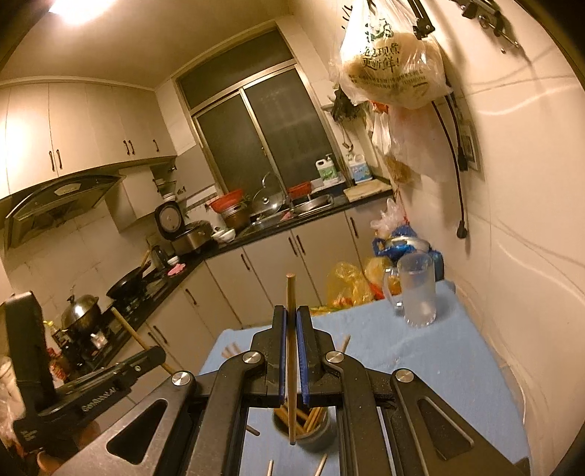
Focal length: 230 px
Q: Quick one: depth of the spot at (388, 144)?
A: 77.8 cm
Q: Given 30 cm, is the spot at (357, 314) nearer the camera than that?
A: no
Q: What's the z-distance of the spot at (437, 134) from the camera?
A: 45.4 cm
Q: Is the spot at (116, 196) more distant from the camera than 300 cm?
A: no
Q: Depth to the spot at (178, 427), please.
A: 4.1 cm
